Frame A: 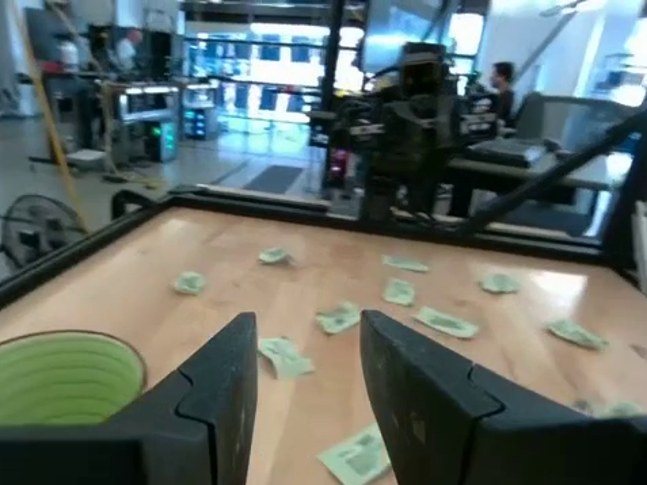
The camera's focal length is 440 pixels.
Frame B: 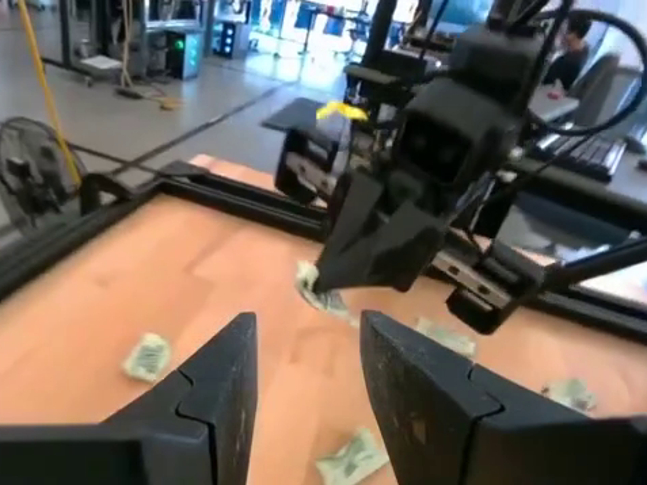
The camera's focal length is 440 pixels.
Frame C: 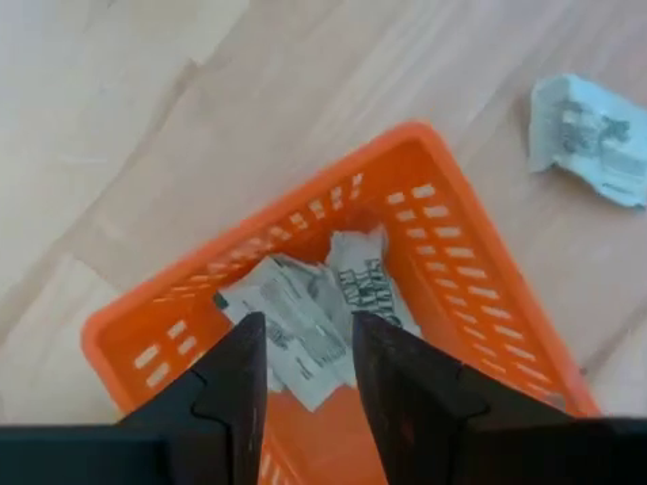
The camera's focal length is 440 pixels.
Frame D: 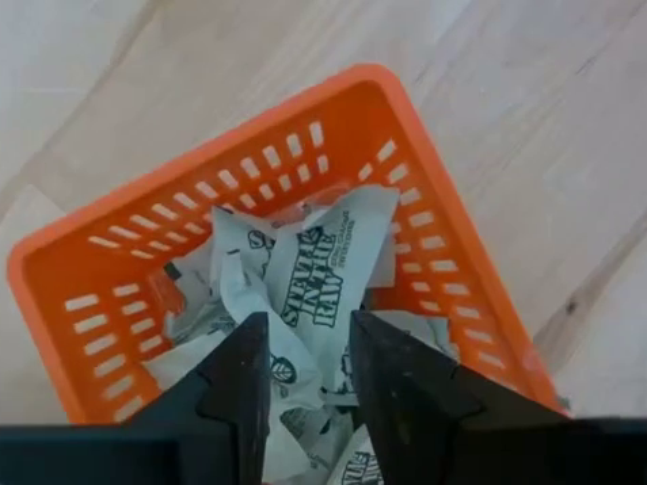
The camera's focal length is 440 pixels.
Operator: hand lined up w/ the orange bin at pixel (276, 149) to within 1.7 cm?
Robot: No.
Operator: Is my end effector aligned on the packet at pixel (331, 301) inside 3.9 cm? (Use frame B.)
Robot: No.
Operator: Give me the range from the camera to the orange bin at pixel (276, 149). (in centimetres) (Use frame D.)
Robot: 12.4 cm.
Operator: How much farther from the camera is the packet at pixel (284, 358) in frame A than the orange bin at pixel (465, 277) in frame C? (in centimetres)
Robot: 25.4 cm.
